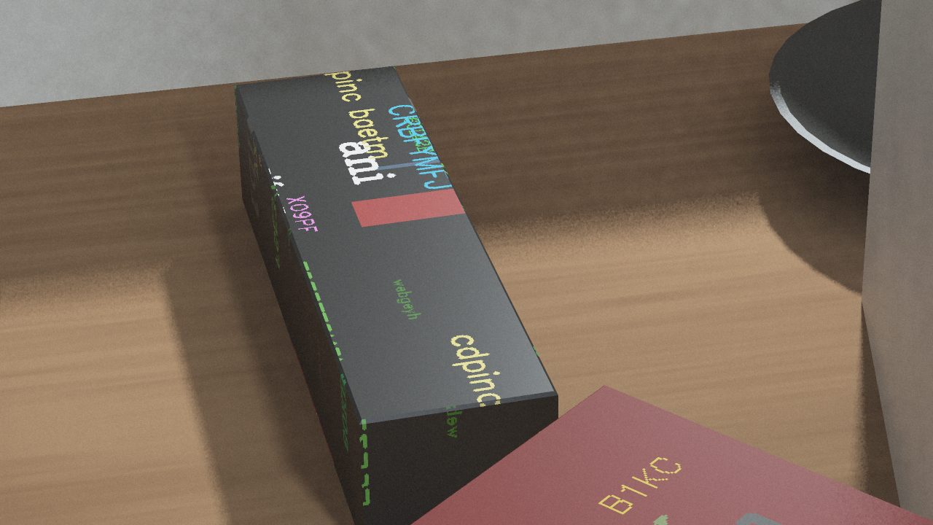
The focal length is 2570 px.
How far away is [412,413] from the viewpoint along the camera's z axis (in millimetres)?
592

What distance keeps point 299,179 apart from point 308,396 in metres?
0.061

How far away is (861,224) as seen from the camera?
74.2 centimetres

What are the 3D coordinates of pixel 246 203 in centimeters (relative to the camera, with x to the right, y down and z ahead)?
(-6.4, -1.7, 75.2)

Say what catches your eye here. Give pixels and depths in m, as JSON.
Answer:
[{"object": "box", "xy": [385, 292], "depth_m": 0.638}]

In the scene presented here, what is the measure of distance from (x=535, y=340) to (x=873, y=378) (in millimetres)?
90

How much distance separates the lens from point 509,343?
24.28 inches

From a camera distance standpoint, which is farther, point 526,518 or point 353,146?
point 353,146

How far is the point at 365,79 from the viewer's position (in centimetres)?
74.2

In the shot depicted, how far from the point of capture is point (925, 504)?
57.8 cm

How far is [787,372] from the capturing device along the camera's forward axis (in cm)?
67.5

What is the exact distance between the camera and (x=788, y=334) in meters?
0.691

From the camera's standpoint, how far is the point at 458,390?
59.9cm

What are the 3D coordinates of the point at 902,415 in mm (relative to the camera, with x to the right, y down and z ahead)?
(105, 37, 619)

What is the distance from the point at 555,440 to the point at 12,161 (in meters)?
0.496

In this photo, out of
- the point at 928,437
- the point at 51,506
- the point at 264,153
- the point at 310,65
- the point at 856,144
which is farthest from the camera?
the point at 310,65

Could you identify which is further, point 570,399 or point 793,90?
point 793,90

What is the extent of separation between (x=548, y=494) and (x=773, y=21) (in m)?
0.637
